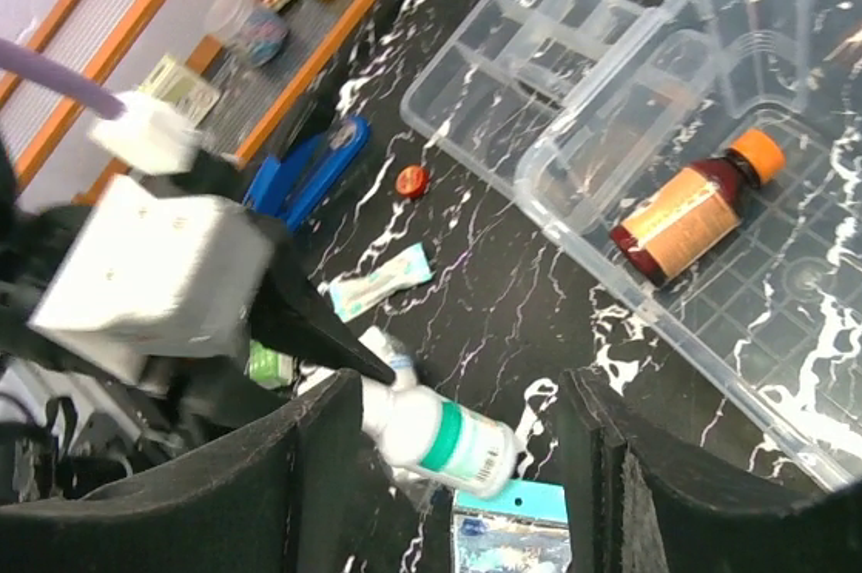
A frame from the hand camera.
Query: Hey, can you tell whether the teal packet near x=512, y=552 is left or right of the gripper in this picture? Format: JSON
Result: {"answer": "right"}
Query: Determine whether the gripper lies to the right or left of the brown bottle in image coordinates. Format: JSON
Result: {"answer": "left"}
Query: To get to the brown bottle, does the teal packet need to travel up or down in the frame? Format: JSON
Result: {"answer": "up"}
